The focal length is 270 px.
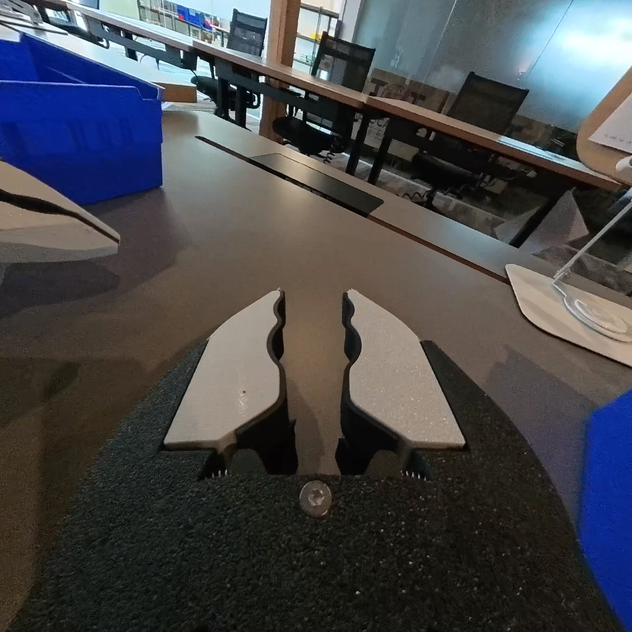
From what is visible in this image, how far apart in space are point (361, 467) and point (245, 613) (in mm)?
137

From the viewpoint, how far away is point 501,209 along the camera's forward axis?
342.6 cm

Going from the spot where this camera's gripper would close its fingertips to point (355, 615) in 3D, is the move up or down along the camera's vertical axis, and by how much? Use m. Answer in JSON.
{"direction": "down", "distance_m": 0.052}

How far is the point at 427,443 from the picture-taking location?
6.1 centimetres

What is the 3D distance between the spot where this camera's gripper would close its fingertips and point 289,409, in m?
0.08

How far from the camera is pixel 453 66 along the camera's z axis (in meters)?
2.75

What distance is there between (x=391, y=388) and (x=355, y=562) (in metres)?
0.04

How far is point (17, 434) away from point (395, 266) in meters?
0.35

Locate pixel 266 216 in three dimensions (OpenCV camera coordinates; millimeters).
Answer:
(-66, -134, 354)

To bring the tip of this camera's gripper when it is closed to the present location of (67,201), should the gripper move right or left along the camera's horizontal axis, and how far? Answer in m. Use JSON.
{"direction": "left", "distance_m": 0.128}

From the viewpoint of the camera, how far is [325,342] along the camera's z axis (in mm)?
222

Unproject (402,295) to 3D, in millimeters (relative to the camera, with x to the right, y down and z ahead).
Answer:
(98, -23, 299)

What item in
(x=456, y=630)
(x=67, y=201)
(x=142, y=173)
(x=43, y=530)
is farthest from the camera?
(x=142, y=173)

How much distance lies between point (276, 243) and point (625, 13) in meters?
3.92

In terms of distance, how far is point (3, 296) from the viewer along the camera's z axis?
181mm

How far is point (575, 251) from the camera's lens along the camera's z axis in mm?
3035

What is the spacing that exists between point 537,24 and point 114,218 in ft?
12.87

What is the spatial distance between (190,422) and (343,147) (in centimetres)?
254.5

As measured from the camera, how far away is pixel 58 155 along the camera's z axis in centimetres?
23.0

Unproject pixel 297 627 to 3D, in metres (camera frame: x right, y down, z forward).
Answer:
(-0.003, 0.042, 0.036)

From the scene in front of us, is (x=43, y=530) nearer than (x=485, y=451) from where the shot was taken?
No

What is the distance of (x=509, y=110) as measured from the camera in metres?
1.93

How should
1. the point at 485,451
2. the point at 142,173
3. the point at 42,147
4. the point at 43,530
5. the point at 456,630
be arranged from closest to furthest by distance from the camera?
the point at 456,630 → the point at 485,451 → the point at 43,530 → the point at 42,147 → the point at 142,173

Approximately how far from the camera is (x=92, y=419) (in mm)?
143

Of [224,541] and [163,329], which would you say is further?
[163,329]

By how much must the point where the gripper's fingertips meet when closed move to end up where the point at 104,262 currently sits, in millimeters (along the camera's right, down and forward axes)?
(-180, -35, 83)
